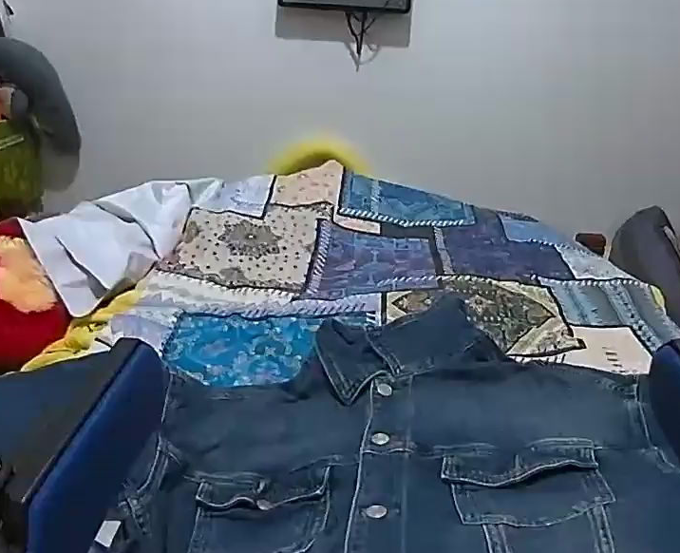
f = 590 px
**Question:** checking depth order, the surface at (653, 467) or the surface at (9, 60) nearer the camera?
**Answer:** The nearer one is the surface at (653, 467).

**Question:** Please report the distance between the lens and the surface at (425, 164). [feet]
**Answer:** Around 6.1 ft.

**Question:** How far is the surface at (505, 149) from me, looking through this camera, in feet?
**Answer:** Looks like 5.9 ft.

